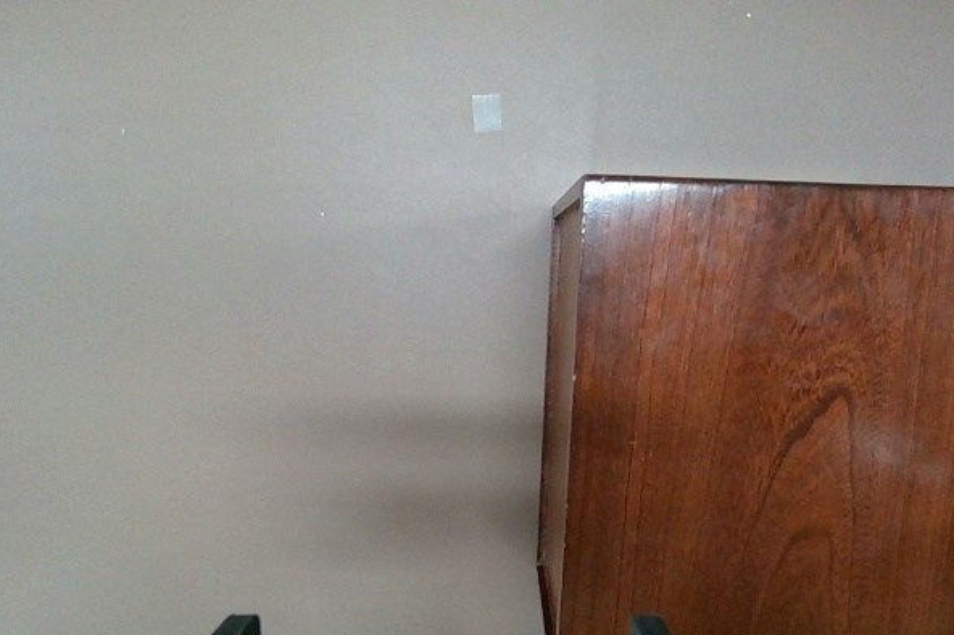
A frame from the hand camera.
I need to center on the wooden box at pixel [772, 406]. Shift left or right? Right.
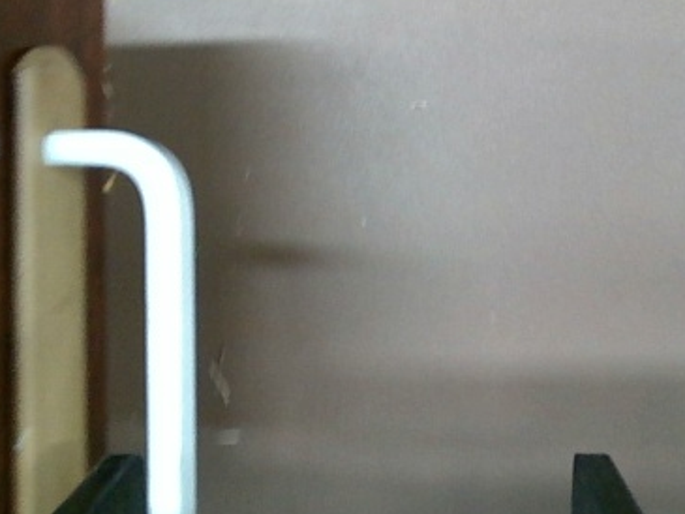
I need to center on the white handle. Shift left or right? Left.
